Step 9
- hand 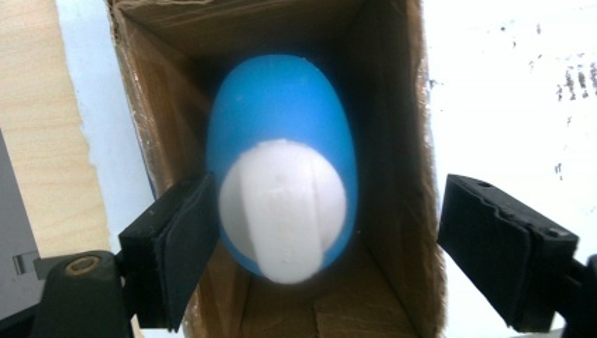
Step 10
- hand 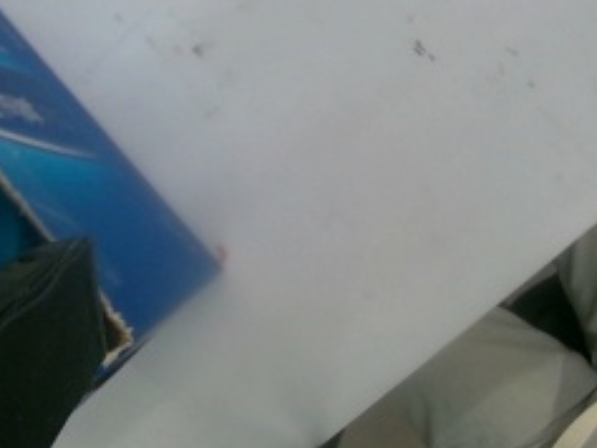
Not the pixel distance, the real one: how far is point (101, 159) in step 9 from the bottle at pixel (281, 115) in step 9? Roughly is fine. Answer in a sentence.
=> distance from point (101, 159) in step 9 to the bottle at pixel (281, 115) in step 9 is roughly 0.26 m
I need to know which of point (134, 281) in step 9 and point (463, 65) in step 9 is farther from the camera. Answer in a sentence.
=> Between point (134, 281) in step 9 and point (463, 65) in step 9, the object deeper in the scene is point (463, 65) in step 9.
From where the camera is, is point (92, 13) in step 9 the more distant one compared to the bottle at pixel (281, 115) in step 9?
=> Yes
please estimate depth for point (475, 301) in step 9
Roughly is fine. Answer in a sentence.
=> The distance between the lens and point (475, 301) in step 9 is 0.29 m.
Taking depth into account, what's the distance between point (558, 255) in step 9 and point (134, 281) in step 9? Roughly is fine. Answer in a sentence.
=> From point (558, 255) in step 9 to point (134, 281) in step 9 it is 0.09 m.
